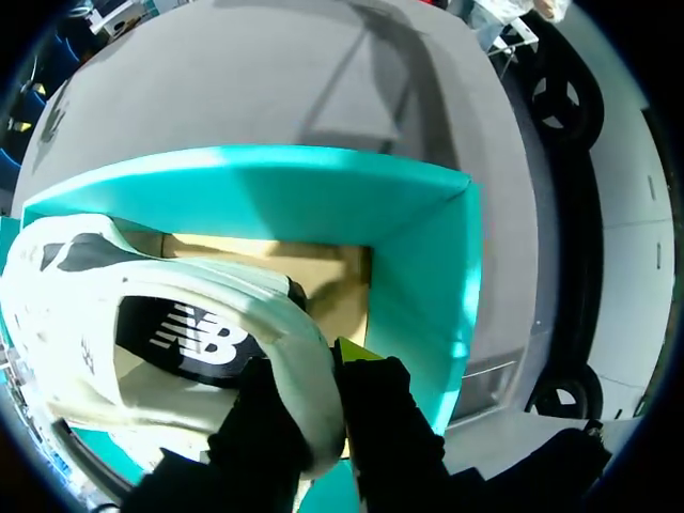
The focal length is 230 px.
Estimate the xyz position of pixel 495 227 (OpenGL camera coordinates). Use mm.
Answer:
(207, 35, -232)

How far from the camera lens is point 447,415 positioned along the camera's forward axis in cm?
7.2

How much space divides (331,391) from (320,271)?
0.132 meters

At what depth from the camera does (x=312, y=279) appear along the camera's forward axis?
7.89 inches

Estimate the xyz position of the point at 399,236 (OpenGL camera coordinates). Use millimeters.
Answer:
(42, 11, -140)

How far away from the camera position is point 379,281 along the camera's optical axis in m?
0.179

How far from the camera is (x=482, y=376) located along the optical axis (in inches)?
8.90

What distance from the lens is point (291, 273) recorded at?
19.9 centimetres

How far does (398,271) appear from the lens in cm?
14.2

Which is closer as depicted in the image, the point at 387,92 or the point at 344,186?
the point at 344,186

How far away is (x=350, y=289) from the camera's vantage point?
203 mm

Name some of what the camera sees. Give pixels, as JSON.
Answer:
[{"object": "white shoe", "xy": [160, 321]}]

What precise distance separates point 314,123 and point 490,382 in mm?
407

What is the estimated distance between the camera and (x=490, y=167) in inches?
9.25

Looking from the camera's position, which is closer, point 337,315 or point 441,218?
point 441,218

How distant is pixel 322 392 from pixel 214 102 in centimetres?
30.7

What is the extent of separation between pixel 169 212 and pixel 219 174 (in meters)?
0.076

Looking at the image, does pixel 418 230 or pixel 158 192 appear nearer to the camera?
pixel 158 192
